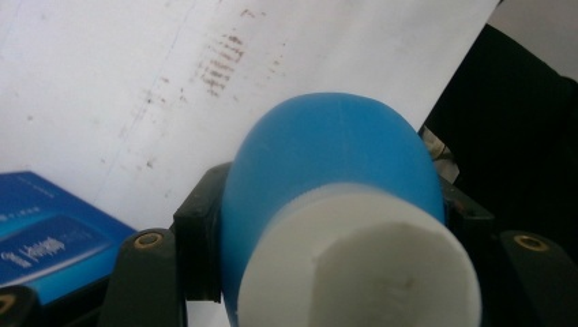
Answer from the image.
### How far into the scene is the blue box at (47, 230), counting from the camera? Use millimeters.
285 millimeters

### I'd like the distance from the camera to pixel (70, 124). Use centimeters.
35.8 centimeters

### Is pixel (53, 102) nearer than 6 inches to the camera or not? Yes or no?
no

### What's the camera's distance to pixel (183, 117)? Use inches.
13.9 inches

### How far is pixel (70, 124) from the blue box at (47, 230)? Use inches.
5.5 inches

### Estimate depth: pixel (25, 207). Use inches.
11.7 inches

